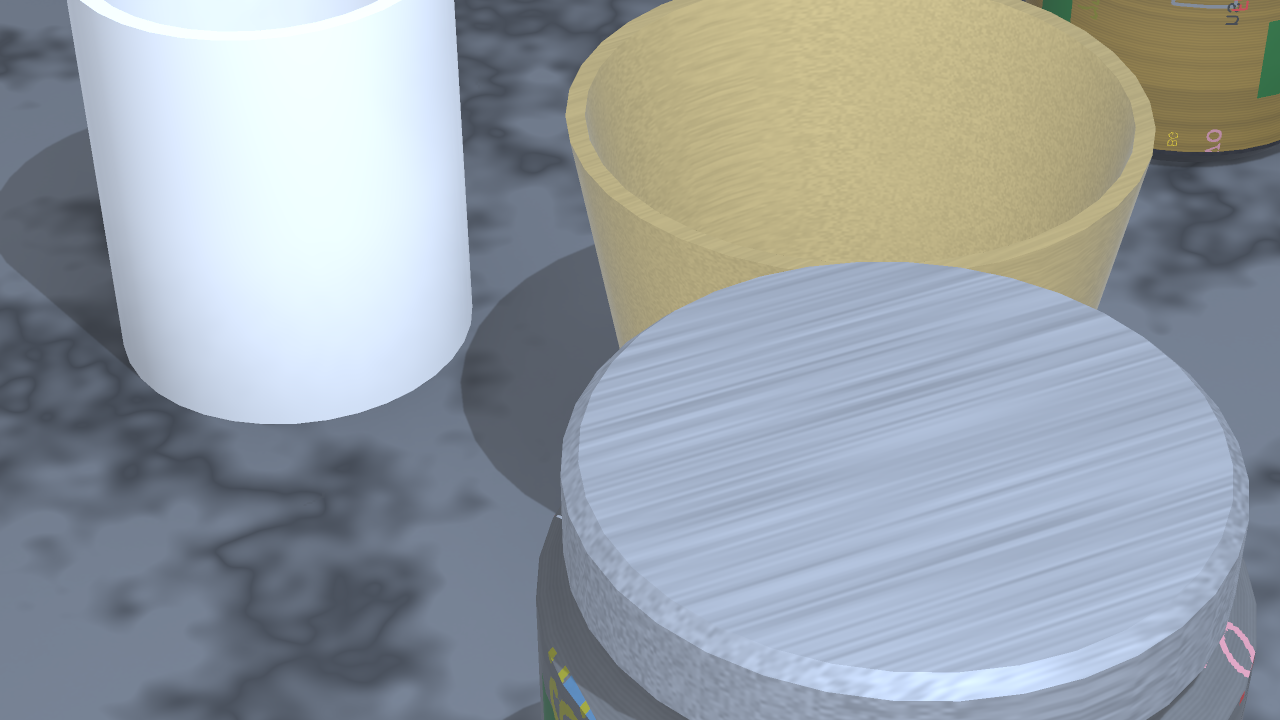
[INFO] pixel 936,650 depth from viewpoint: 24.7 centimeters
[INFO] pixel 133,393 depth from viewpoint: 45.1 centimeters
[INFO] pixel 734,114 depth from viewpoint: 42.1 centimeters
